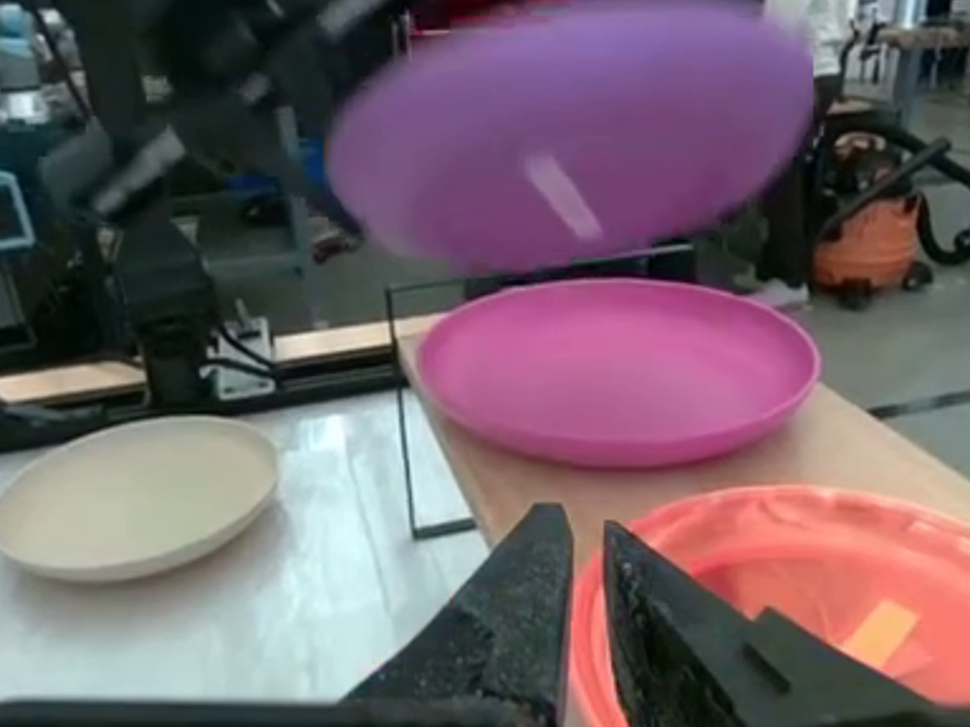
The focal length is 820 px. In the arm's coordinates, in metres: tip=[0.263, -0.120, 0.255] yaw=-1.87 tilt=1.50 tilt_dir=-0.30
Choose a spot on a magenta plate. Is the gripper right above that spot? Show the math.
Magenta plate: at (617, 367)
Spot straight below the gripper: below the picture
Error right in the picture ~ 0.050 m
Error up in the picture ~ 0.306 m
Picture right, in the arm's axes = (cos(yaw), sin(yaw)) = (cos(-1.87), sin(-1.87)) = (-0.295, -0.956)
Picture up, in the arm's axes = (-sin(yaw), cos(yaw)) = (0.956, -0.295)
Move = error right * picture right + error up * picture up = 0.050 * (-0.295, -0.956) + 0.306 * (0.956, -0.295) = (0.278, -0.138) m
Goal = tip + move = (0.263, -0.120) + (0.278, -0.138) = (0.541, -0.258) m
Distance to move = sqrt(0.278**2 + (-0.138)**2) = 0.310 m
Lined up (within 0.02 m)? 0.310 >= 0.02, so no
